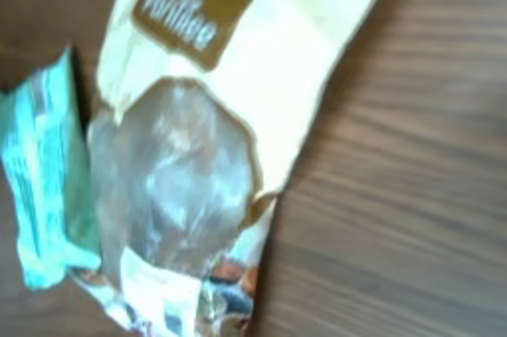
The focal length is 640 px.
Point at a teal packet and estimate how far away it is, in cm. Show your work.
Position in the image: (30, 113)
Edges: (27, 79), (60, 281)
Size in the image = √((60 − 27)² + (281 − 79)²) = 205 px
Real size ≈ 11.9 cm
Distance = focal length × real size ÷ size in the image = 640 × 11.9 ÷ 205 = 37.2 cm
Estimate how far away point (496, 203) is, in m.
0.258
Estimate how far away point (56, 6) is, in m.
0.382
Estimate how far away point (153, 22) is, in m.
0.293
